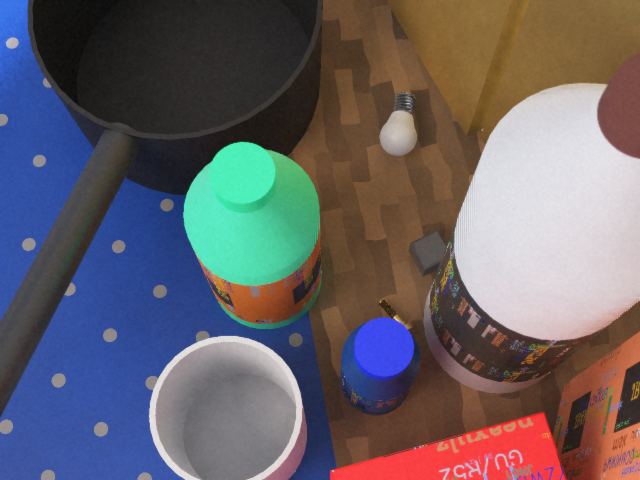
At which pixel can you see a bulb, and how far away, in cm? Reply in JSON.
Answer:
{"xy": [400, 126], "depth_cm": 60.6}

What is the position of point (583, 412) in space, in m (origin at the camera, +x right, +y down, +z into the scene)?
(0.138, 0.090, 0.505)

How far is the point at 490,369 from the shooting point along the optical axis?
51.6 centimetres

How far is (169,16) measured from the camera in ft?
2.15

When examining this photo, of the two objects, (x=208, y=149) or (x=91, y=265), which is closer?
(x=208, y=149)

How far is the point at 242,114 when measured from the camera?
63.1 centimetres

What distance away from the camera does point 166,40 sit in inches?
25.53

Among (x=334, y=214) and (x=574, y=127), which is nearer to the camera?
(x=574, y=127)

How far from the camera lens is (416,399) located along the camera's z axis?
57.7cm

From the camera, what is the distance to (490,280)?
0.40 meters

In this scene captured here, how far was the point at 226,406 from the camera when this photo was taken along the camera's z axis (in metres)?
0.57

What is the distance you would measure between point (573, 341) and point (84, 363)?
0.30 meters

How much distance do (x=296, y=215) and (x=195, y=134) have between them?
93 mm

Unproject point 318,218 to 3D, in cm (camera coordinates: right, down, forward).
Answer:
(-0.1, -1.1, 48.5)

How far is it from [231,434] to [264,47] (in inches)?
10.09

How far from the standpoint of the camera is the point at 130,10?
65.6 centimetres

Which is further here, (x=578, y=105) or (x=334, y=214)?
(x=334, y=214)

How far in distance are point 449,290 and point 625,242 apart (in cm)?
14.6
